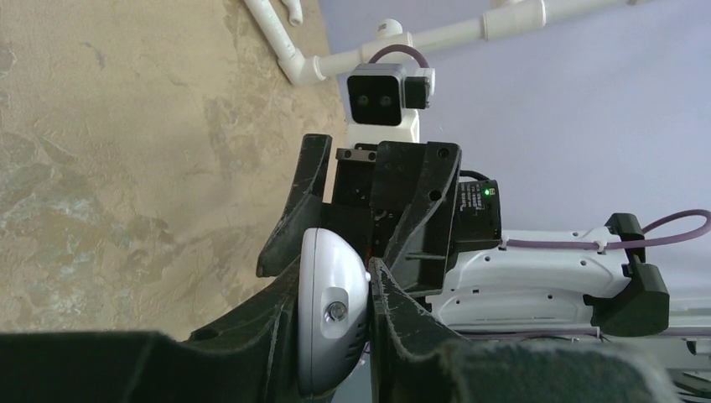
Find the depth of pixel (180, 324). 11.3in
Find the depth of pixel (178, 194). 11.9in
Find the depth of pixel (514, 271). 14.7in
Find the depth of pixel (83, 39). 9.6in
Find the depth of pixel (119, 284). 9.6in
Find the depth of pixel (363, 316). 4.1in
